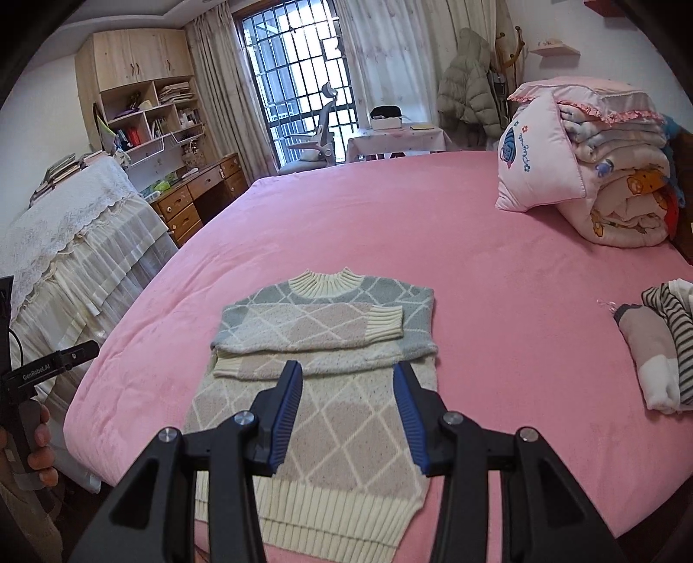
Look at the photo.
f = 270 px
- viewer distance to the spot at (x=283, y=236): 84 centimeters
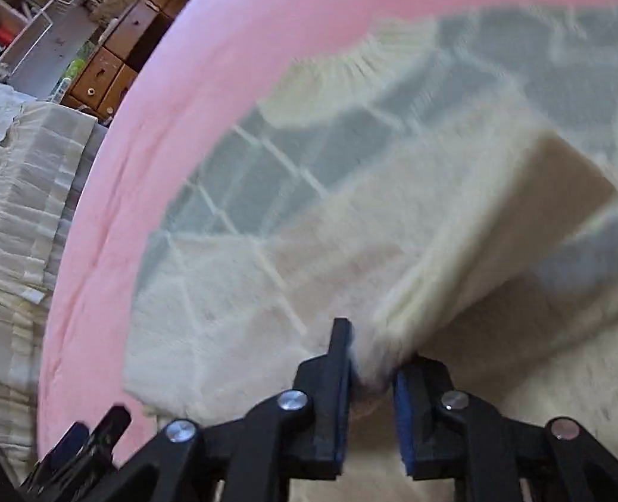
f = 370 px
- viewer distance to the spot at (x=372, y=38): 28 centimeters
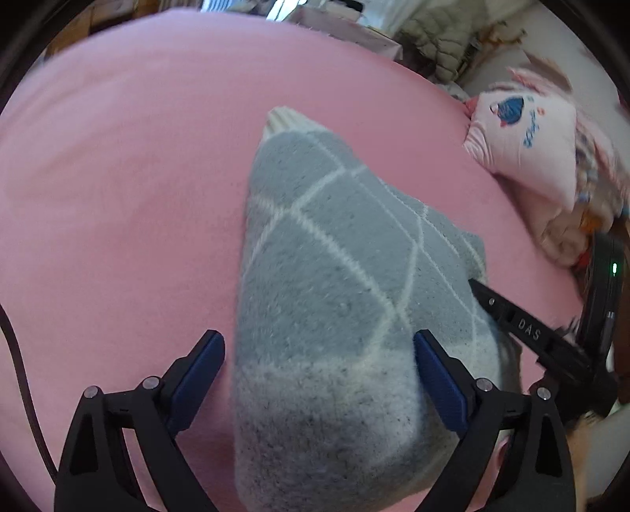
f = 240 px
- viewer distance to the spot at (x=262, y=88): 27 centimeters
